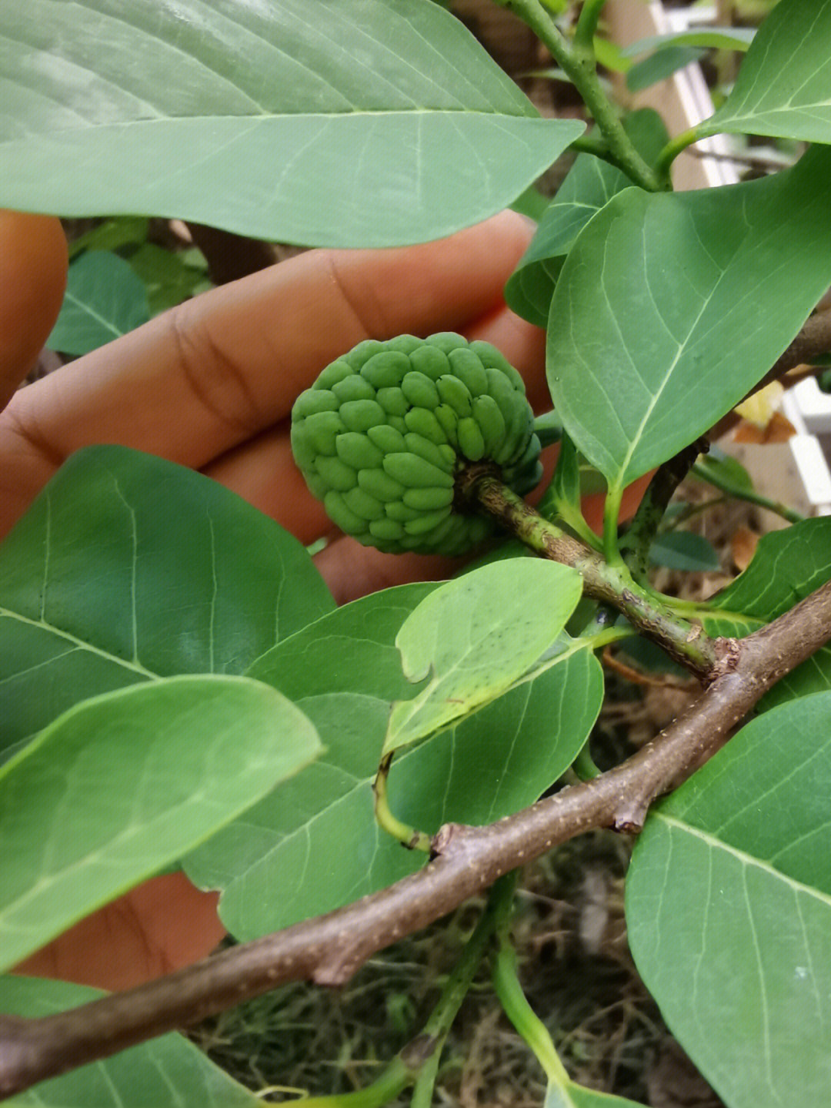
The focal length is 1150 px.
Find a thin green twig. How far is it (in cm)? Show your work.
Position in the image: (525, 1011)
Edge pixels: (499, 930), (559, 1086)
Span in pixels = sqrt((559 - 499)^2 + (1086 - 930)^2) = 167 px
Real span ≈ 2.6 cm
Distance = focal length * real span / span in pixels = 1150 * 2.6 / 167 = 17.9 cm
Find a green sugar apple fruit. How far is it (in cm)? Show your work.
Position in the image: (413, 440)
Edge pixels: (300, 469), (530, 409)
Span in pixels = sqrt((530 - 300)^2 + (469 - 409)^2) = 238 px
Real span ≈ 4.3 cm
Distance = focal length * real span / span in pixels = 1150 * 4.3 / 238 = 20.8 cm
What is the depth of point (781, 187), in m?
0.19
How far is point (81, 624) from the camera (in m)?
0.19
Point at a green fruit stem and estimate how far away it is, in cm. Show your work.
Position in the image: (594, 574)
Edge pixels: (464, 477), (716, 665)
Span in pixels = sqrt((716 - 464)^2 + (665 - 477)^2) = 314 px
Real span ≈ 5.3 cm
Distance = focal length * real span / span in pixels = 1150 * 5.3 / 314 = 19.4 cm
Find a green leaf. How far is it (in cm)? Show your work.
Position in the image: (419, 777)
Edge pixels: (197, 883), (582, 644)
Span in pixels = sqrt((582 - 197)^2 + (883 - 644)^2) = 453 px
Real span ≈ 6.8 cm
Distance = focal length * real span / span in pixels = 1150 * 6.8 / 453 = 17.3 cm
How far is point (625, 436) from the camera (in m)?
0.20
